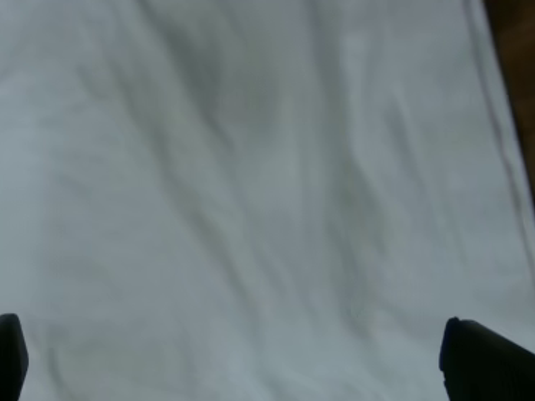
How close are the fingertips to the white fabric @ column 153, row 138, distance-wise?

Close to 5.6 inches.

